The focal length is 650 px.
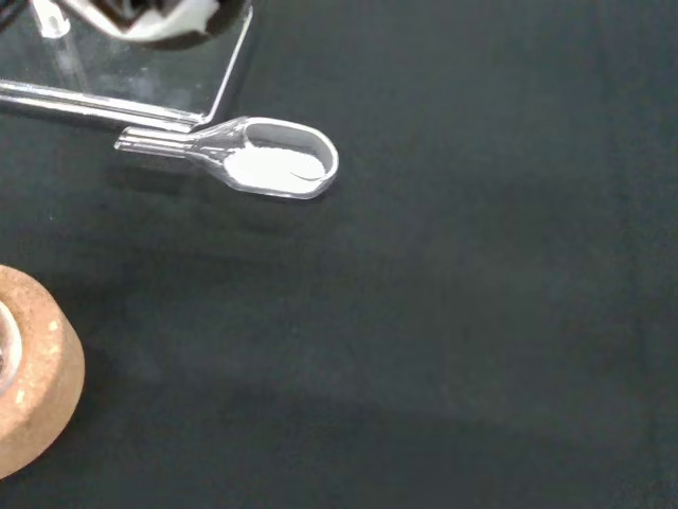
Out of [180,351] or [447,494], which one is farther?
[180,351]

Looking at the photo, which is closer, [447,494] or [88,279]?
[447,494]

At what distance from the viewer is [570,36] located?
0.385 metres

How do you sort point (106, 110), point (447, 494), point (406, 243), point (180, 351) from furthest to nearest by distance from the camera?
point (106, 110) > point (406, 243) > point (180, 351) > point (447, 494)

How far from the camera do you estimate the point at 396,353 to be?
0.887 feet

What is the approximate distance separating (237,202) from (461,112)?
0.130m

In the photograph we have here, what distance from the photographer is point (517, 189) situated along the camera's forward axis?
0.321m

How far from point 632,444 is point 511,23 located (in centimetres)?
25.0

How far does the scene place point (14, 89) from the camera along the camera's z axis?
13.22 inches

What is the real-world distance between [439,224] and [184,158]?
128 mm

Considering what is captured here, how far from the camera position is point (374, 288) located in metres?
0.286

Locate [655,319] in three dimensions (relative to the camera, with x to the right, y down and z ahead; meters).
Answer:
(0.137, 0.028, 0.287)

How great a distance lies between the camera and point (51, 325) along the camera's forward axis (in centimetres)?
24.1

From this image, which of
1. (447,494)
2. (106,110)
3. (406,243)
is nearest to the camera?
(447,494)

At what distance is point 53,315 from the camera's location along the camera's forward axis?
24.3cm

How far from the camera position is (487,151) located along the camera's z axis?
0.334 metres

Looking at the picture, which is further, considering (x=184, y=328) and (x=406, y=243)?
(x=406, y=243)

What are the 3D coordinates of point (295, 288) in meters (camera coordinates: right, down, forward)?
(-0.021, 0.015, 0.284)

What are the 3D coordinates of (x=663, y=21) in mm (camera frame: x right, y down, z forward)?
(196, -143, 397)

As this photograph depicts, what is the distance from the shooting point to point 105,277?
0.927 ft

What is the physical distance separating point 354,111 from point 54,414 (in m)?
0.204

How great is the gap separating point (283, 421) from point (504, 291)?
0.372ft

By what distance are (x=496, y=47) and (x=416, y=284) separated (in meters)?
0.169
